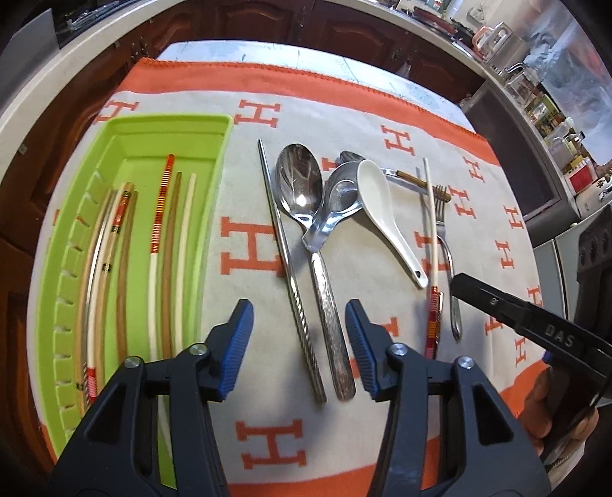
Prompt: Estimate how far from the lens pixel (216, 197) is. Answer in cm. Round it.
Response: 17 cm

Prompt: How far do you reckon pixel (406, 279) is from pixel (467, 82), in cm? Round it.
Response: 102 cm

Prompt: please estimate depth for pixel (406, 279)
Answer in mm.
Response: 188 mm

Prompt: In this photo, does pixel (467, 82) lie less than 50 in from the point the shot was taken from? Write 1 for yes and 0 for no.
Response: 1

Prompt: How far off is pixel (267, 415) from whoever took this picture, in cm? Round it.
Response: 12 cm

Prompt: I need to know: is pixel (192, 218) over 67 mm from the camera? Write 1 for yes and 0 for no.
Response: 1

